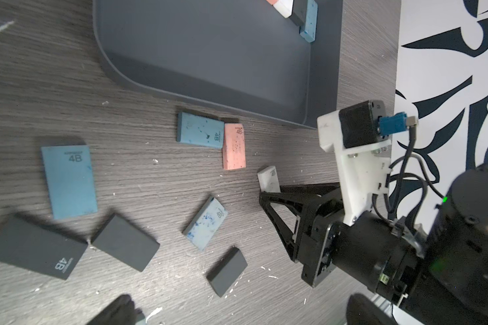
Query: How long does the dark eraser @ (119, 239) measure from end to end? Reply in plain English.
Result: The longest visible dimension of the dark eraser @ (119, 239) is 1.7 inches.
